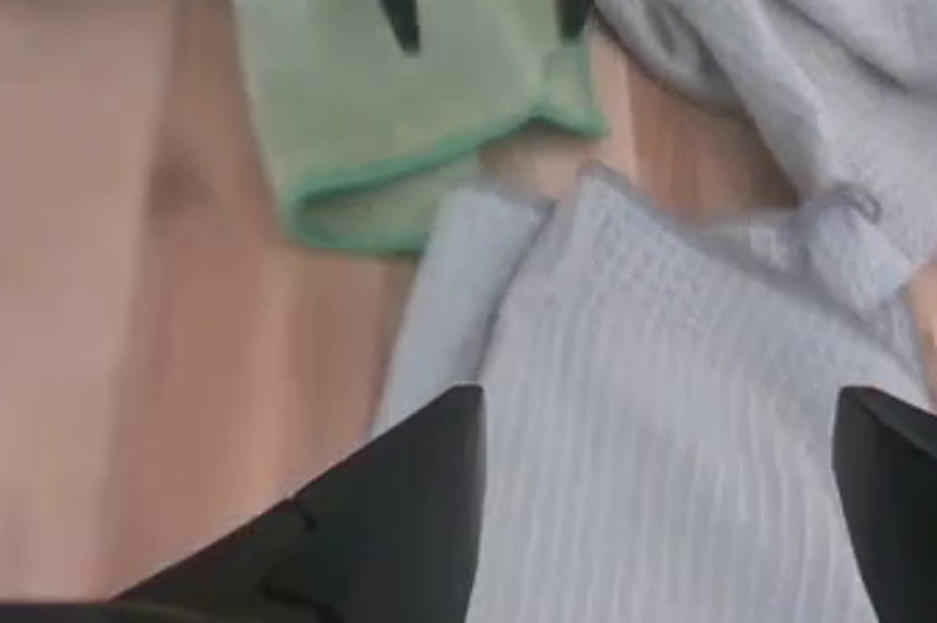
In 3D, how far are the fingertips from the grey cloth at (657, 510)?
Approx. 203 mm
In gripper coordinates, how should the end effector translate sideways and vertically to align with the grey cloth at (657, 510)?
Right by 16 mm / down by 127 mm
